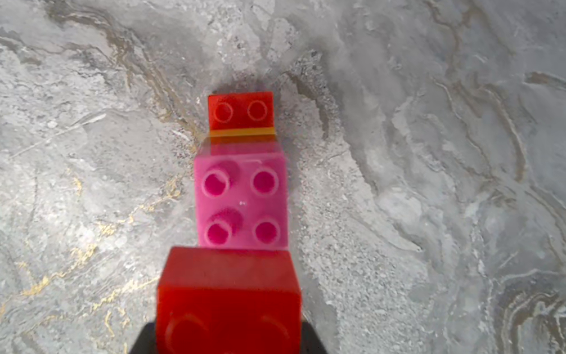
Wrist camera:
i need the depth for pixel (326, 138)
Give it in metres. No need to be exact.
0.21

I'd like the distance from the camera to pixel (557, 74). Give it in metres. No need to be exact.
0.21

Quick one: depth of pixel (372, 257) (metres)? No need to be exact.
0.23

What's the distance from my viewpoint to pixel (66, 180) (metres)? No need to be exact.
0.20

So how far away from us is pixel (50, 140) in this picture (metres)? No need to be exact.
0.19

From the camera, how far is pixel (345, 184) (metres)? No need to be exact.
0.22

